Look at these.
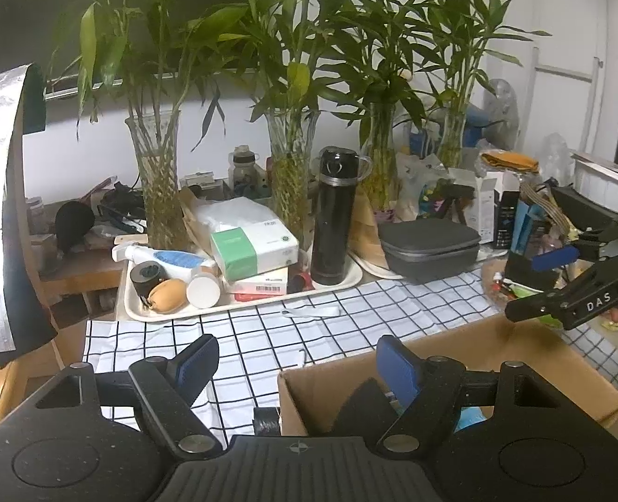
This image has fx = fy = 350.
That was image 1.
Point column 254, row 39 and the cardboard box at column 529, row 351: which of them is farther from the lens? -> Point column 254, row 39
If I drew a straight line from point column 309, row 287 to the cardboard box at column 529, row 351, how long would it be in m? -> Approximately 0.392 metres
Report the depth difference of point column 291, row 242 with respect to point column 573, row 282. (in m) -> Approximately 0.372 metres
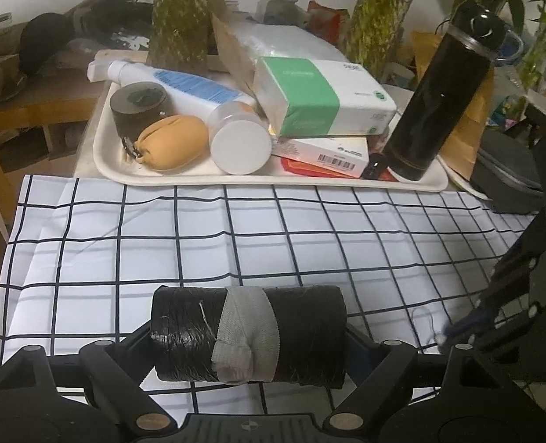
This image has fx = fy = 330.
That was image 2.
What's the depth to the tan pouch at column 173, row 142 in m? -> Approximately 0.268 metres
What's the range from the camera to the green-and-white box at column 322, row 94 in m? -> Approximately 0.295 metres
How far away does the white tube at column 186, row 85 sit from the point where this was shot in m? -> Approximately 0.325 metres
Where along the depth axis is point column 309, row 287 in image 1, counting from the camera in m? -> Approximately 0.608 metres
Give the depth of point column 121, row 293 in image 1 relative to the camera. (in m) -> Approximately 0.552 metres
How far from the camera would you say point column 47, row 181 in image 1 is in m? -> Approximately 0.912 metres
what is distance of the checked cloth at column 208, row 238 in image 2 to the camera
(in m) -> Approximately 0.255 metres
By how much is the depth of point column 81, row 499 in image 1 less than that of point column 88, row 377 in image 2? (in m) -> 0.039 metres
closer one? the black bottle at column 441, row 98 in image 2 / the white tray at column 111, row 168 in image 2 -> The white tray
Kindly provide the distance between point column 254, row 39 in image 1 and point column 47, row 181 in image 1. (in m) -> Approximately 0.910 metres
